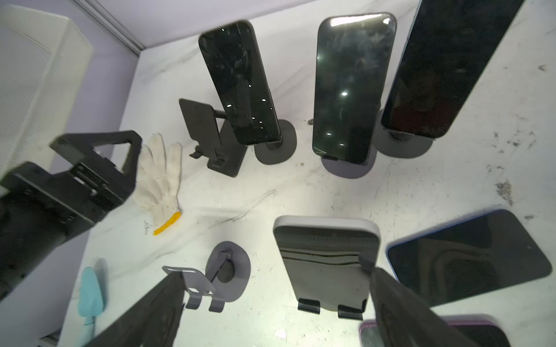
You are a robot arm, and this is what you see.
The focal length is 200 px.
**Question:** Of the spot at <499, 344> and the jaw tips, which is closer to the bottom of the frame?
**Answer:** The spot at <499, 344>

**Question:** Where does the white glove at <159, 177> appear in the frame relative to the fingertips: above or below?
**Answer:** Above

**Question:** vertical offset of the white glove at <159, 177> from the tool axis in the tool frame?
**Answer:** 111 mm down

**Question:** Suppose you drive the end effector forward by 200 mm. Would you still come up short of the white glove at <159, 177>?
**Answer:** Yes

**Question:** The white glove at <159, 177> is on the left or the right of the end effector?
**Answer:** Left

